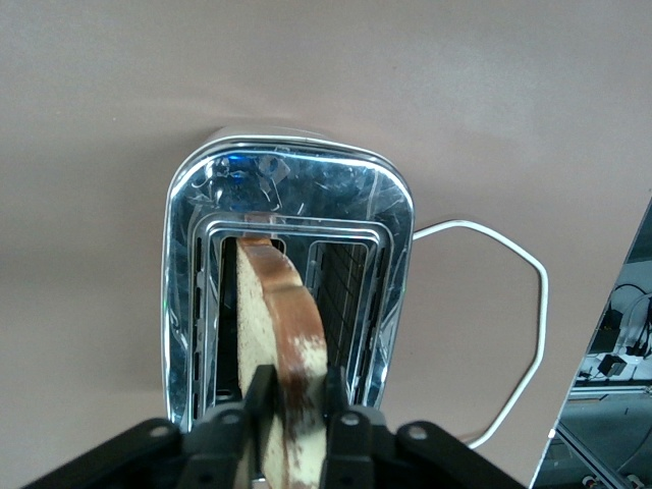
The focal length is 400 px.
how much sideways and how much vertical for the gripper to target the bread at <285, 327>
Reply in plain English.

Move the gripper 0.6 cm left and 2.8 cm up.

